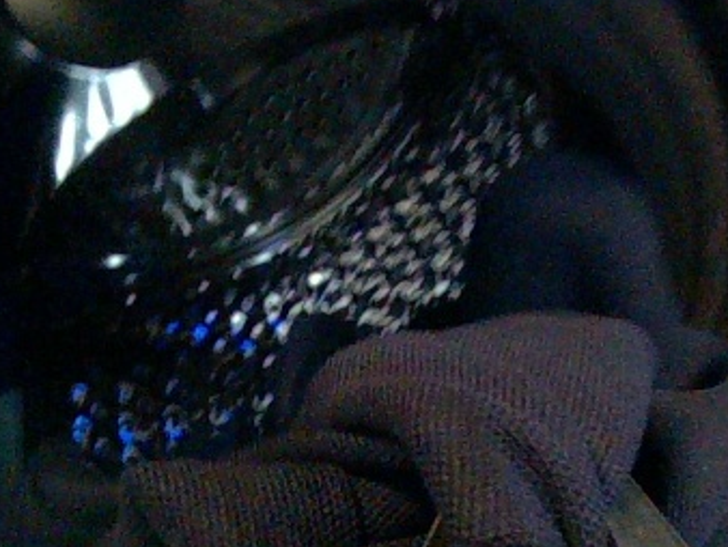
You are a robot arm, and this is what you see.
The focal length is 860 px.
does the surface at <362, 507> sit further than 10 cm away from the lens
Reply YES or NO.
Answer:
NO
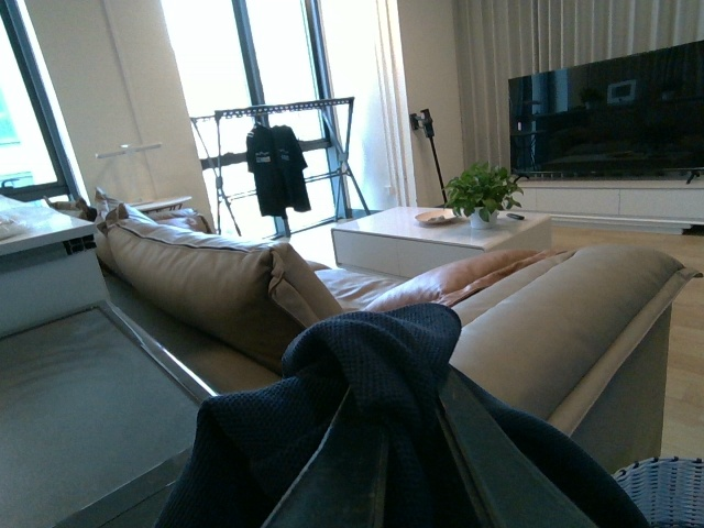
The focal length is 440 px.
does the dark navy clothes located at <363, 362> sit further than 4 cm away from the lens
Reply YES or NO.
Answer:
YES
